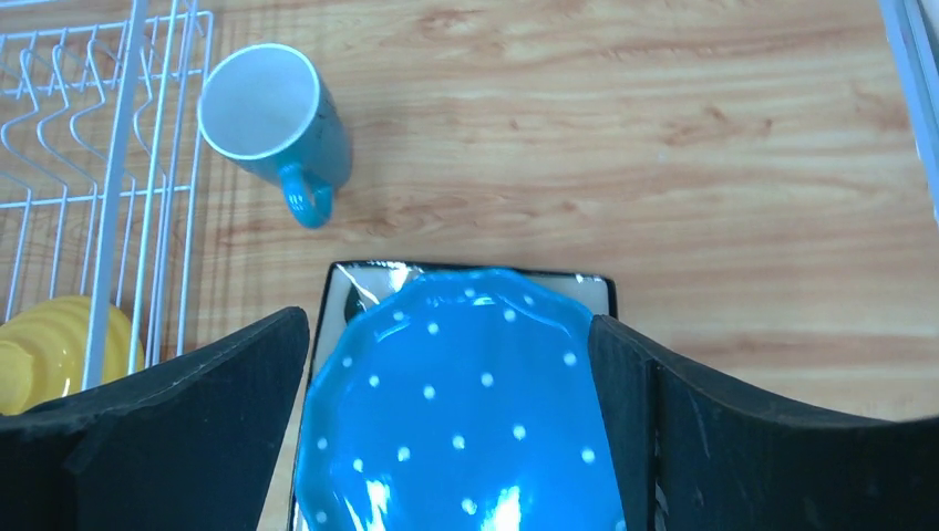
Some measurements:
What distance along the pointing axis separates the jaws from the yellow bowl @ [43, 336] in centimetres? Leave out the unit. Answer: 8.0
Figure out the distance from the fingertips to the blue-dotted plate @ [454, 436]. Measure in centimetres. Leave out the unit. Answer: 14.3
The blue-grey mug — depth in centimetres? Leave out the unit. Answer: 31.7
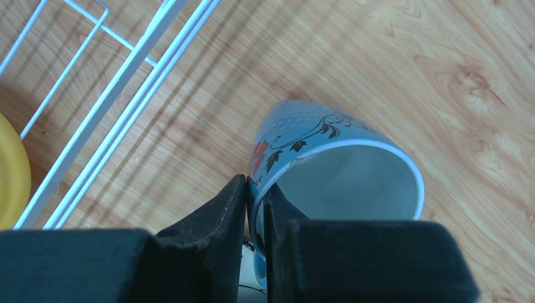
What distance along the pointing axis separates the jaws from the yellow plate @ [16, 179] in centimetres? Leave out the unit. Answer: 1.6
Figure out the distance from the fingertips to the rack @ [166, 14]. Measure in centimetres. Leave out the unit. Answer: 9.0
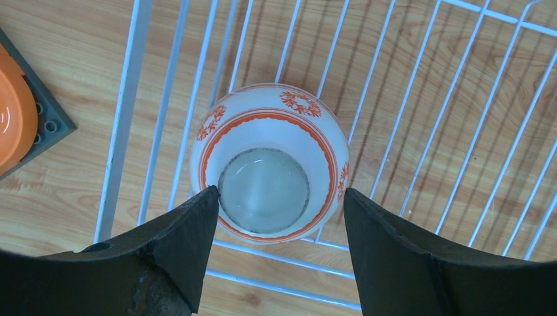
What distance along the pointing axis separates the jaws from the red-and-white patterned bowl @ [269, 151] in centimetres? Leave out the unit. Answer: 0.9
